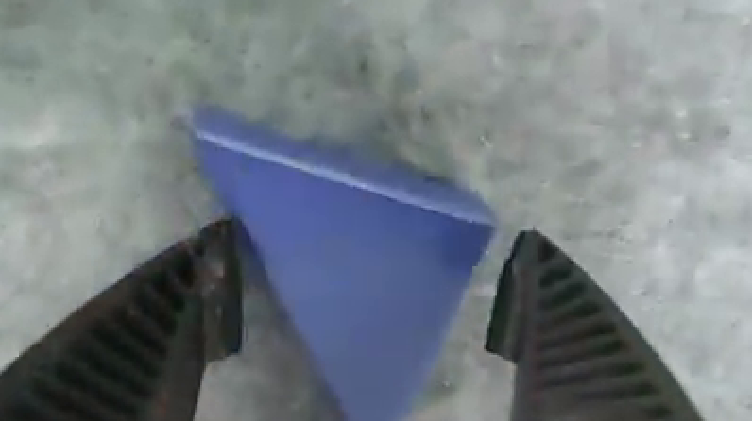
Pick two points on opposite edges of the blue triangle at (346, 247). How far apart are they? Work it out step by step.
Real size ≈ 3.2 cm
Edge pixels: (273, 290), (455, 185)
Apparent size = √((455 - 273)² + (290 - 185)²) = 210 px
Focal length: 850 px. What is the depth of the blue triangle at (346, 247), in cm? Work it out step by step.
Distance = focal length · real size / apparent size = 850 · 3.2 / 210 = 13.0 cm
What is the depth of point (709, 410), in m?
0.161
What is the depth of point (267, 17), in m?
0.117
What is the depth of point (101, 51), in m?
0.114
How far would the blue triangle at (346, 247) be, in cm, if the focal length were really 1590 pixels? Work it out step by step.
Distance = focal length · real size / apparent size = 1590 · 3.2 / 210 = 24.2 cm
